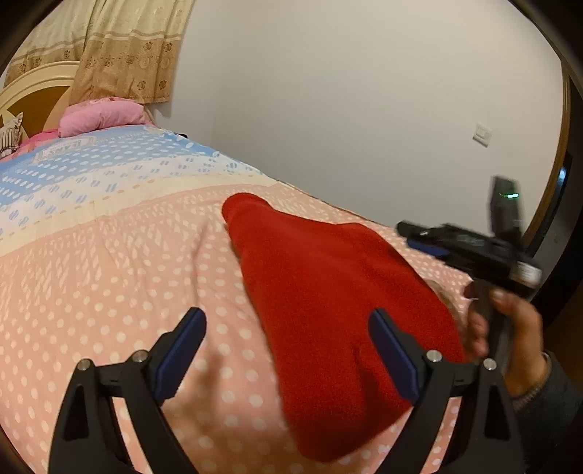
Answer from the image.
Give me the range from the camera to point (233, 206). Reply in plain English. The camera is 0.263m from point (233, 206).
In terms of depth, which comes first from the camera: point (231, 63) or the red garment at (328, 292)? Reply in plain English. Looks like the red garment at (328, 292).
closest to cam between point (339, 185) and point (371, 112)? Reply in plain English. That would be point (371, 112).
